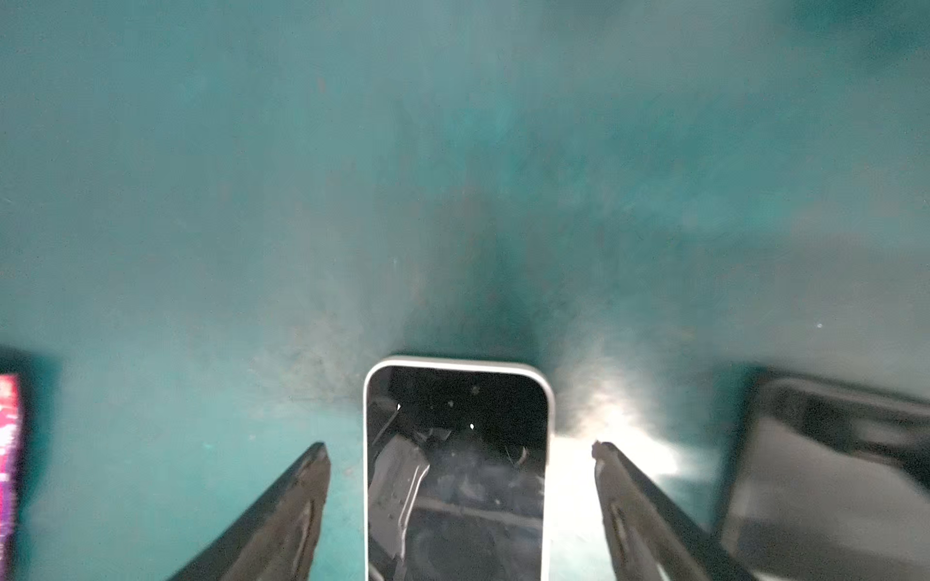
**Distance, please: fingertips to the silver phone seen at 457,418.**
around 34 millimetres

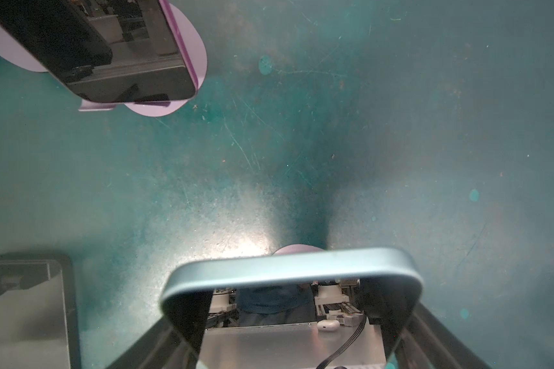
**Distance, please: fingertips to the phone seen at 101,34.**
around 144 millimetres

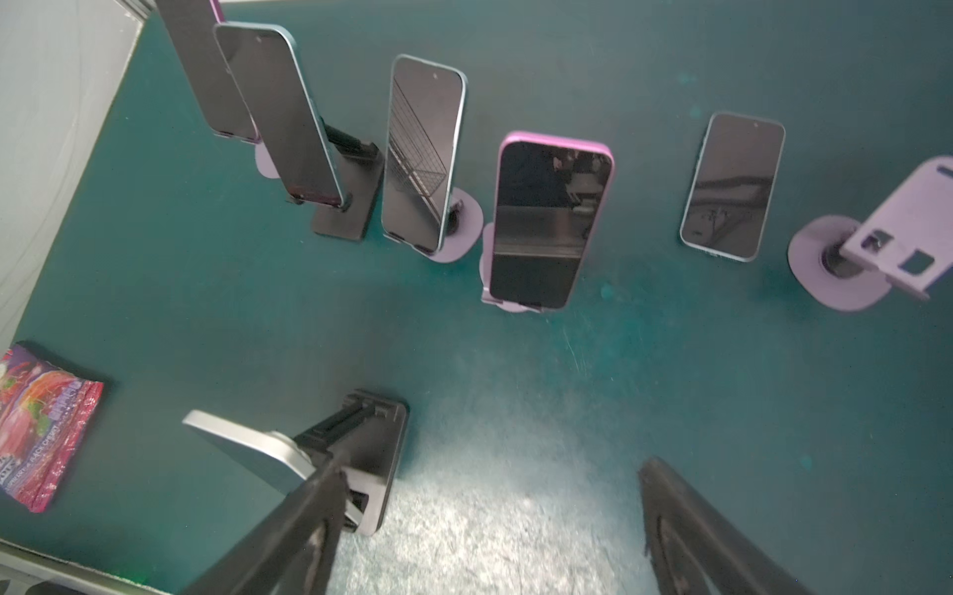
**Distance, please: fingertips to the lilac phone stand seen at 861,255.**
around 339 millimetres

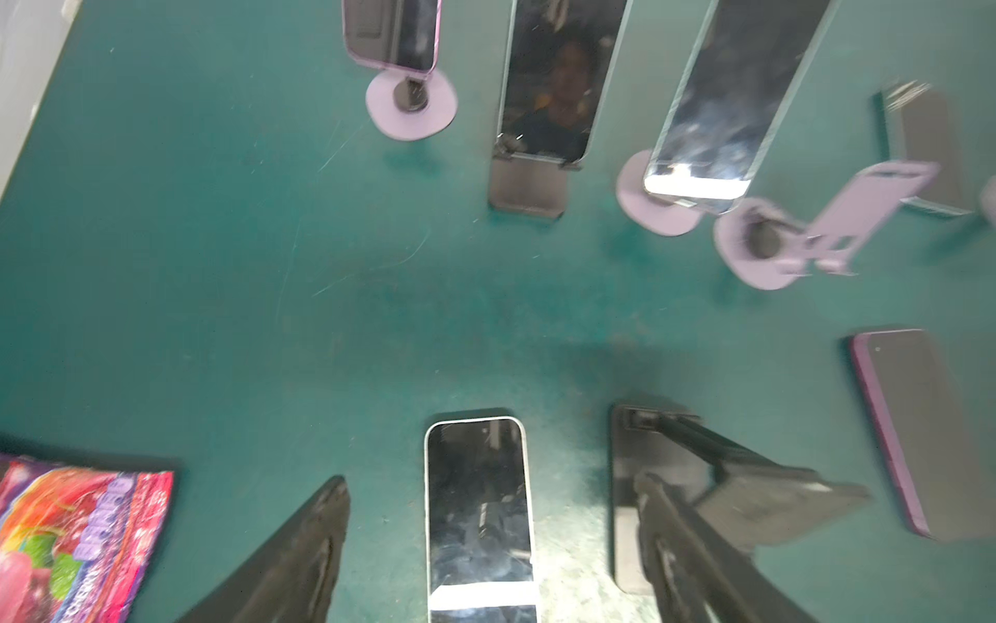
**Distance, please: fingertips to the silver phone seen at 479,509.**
around 173 millimetres

